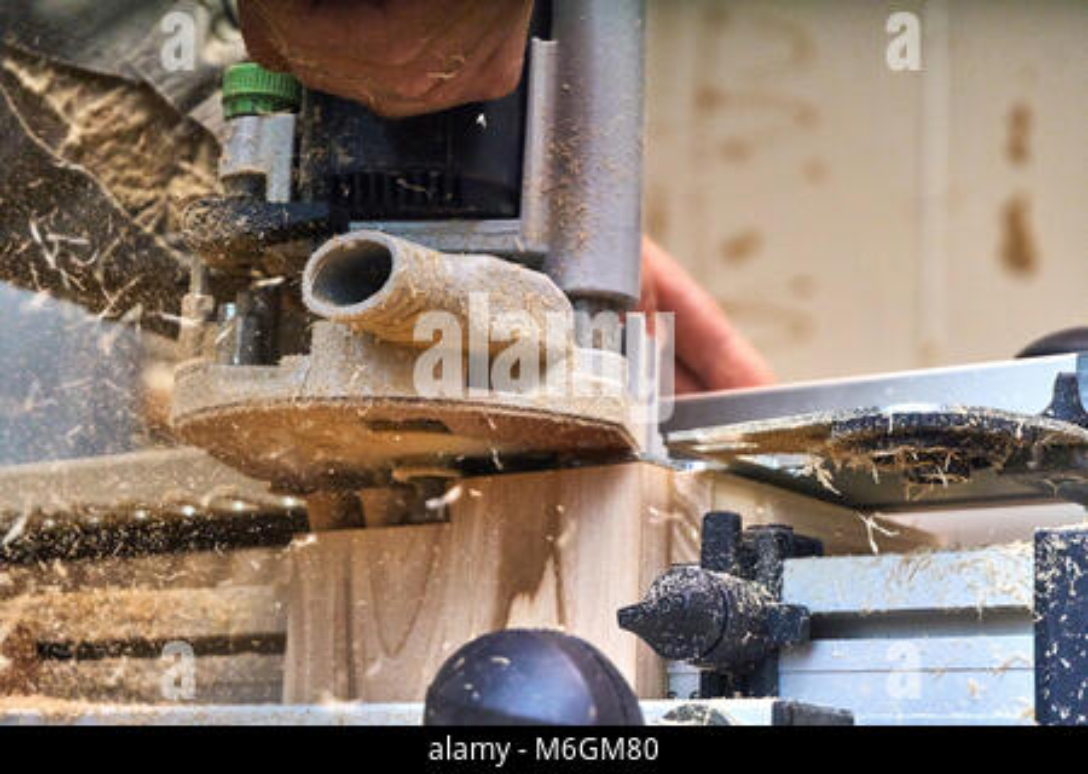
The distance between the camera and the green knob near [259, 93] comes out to 103.4 centimeters.
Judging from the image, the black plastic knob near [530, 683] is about 5.6 centimeters long.
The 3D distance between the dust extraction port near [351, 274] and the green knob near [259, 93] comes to 12.6 centimeters.
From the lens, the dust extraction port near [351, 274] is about 93.8 centimeters away.
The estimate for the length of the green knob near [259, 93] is 2.9 centimeters.
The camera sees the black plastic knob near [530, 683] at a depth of 78.3 centimeters.
